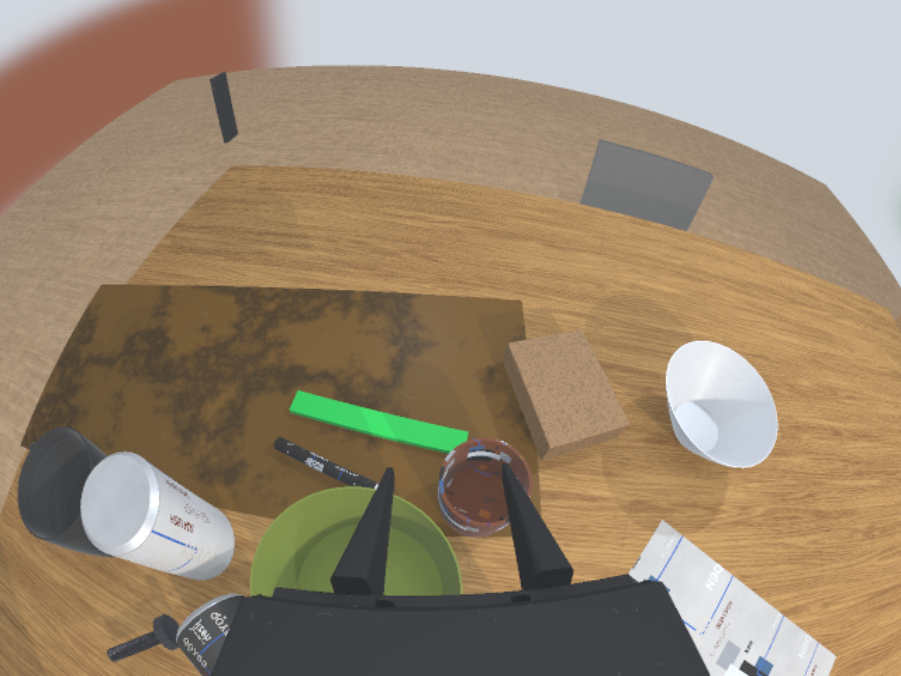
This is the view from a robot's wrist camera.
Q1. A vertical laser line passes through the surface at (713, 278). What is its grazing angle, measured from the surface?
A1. Approx. 90 deg

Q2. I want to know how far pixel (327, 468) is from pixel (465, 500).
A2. Approx. 11.3 cm

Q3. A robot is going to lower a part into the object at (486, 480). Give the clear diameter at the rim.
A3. Approx. 5.9 cm

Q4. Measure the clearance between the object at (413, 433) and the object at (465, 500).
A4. Approx. 1.1 cm

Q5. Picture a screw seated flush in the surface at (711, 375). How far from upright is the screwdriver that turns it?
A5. Approx. 55 deg

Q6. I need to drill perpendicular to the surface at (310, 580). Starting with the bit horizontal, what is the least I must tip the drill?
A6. Approx. 90 deg

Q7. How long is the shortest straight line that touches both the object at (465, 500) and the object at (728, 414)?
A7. Approx. 13.7 cm

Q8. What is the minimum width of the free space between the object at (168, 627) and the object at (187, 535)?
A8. Approx. 3.7 cm

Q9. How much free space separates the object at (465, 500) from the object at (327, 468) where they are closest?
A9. Approx. 3.5 cm

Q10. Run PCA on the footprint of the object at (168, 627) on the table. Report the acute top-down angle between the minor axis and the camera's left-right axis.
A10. Approx. 49 deg

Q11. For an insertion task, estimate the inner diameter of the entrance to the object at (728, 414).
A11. Approx. 13.3 cm

